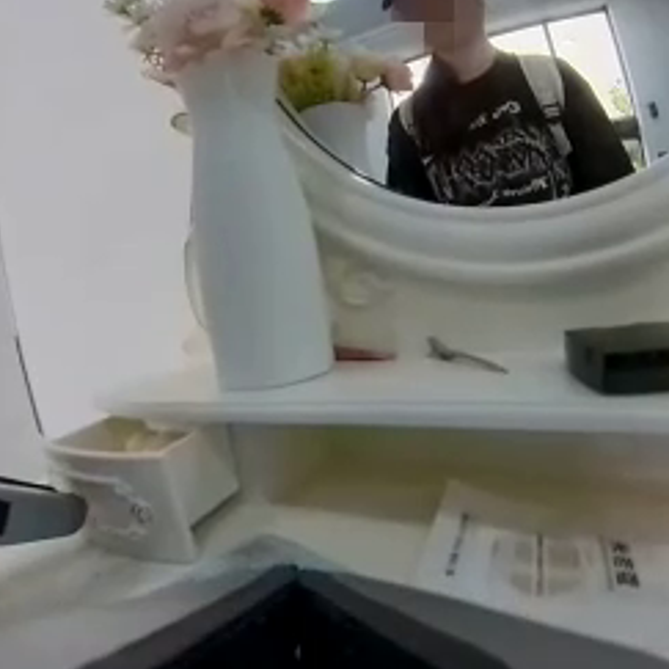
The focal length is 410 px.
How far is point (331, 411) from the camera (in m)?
0.223
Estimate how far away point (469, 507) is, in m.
0.238
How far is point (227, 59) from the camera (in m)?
0.238
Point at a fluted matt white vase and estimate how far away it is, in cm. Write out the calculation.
Location: (262, 298)
Endpoints: (194, 229), (308, 210)
Apparent size = √((308 − 194)² + (229 − 210)²) = 116 px
True size ≈ 7.9 cm
Depth = focal length × true size / apparent size = 410 × 7.9 / 116 = 27.9 cm
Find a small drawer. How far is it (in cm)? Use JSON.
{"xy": [147, 485], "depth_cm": 23.1}
